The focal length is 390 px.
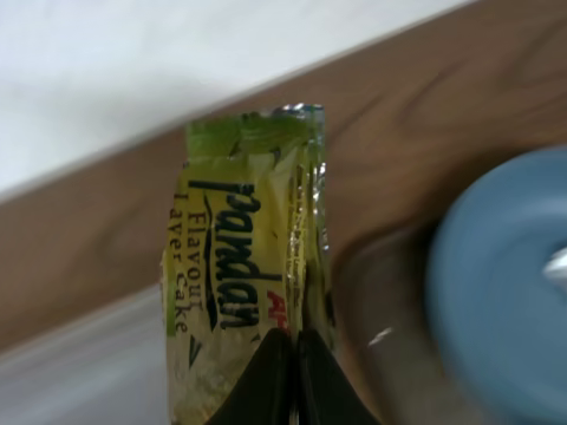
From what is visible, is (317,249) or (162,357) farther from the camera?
(162,357)

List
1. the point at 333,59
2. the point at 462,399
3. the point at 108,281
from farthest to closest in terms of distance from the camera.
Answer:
the point at 333,59 → the point at 108,281 → the point at 462,399

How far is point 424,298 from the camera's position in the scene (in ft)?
0.902

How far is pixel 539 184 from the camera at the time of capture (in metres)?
0.271

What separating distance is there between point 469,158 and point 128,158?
0.307m

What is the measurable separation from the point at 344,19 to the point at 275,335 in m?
0.339

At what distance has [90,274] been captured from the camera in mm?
320

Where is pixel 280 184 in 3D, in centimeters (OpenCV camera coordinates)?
(-0.1, -0.7, 9.3)

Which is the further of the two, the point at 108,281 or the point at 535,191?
the point at 108,281

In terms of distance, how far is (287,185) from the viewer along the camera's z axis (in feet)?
0.302

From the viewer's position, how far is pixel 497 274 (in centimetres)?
27.4

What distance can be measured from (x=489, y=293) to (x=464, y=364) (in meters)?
0.053

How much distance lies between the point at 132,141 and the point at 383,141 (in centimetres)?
23.7

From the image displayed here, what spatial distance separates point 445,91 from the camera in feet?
1.146

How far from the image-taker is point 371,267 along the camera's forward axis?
0.943ft

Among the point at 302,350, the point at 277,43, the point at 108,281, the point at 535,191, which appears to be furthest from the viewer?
the point at 277,43

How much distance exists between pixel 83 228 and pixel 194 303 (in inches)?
11.34

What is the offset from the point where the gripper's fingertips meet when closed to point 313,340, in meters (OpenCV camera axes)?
(0.006, -0.006, -0.012)

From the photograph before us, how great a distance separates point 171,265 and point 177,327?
1.6cm

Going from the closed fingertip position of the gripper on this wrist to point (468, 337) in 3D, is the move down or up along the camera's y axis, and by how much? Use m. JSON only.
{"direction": "down", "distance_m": 0.052}

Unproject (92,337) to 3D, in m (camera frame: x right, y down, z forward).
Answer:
(-0.147, 0.096, 0.297)

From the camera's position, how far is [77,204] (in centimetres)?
35.2

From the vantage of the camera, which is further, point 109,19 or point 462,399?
point 109,19

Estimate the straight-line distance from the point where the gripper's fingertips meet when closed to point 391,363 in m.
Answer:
0.193

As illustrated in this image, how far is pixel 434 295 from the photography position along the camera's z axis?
257mm

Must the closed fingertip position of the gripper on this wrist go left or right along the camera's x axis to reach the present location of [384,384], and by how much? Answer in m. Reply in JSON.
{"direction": "right", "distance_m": 0.067}

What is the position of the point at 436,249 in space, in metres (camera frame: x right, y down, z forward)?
(0.099, 0.024, 0.247)
